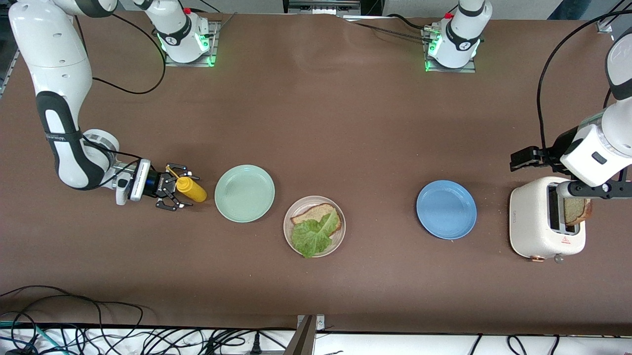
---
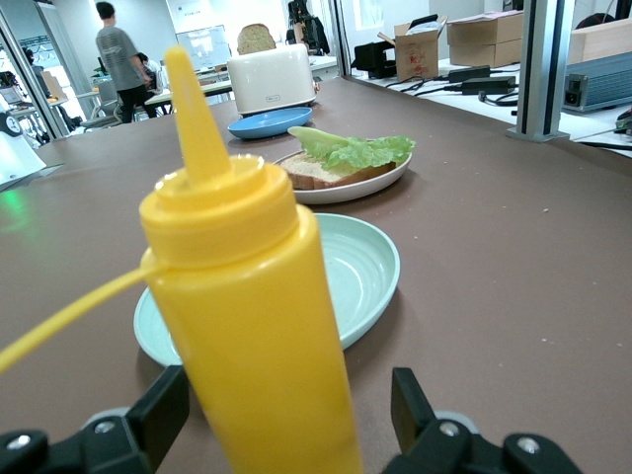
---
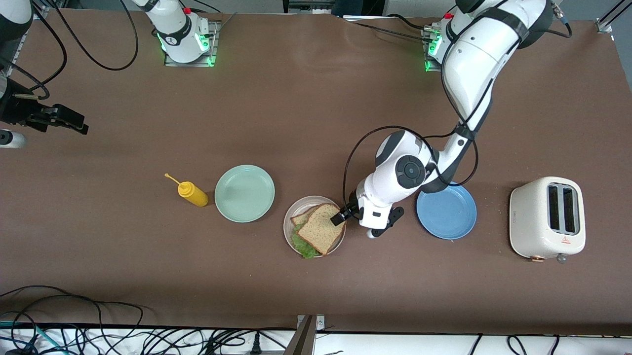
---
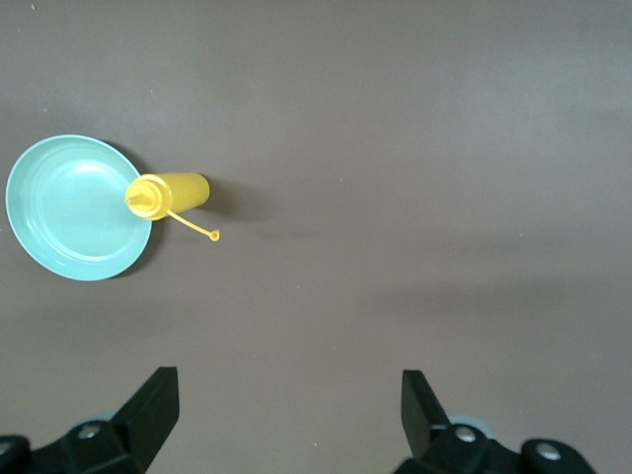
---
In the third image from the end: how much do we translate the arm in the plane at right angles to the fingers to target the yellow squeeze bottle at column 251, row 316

left 0.5 cm, up 5.1 cm

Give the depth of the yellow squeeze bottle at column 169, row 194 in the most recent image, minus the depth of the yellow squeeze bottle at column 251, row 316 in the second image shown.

31.2 cm

